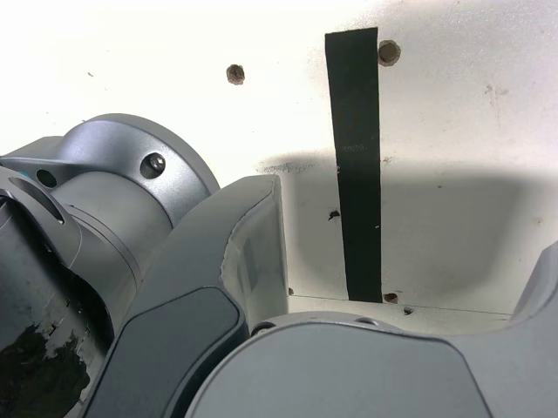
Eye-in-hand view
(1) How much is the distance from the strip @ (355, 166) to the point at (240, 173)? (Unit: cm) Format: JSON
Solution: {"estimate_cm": 5.9}
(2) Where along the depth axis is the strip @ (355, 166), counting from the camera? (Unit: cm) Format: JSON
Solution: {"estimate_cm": 16.0}
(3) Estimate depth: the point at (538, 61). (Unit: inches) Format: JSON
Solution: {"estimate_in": 4.7}
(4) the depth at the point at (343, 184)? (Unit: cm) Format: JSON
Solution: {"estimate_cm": 16.6}
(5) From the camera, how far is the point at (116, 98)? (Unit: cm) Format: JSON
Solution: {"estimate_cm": 17.3}
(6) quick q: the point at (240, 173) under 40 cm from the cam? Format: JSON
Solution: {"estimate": true}
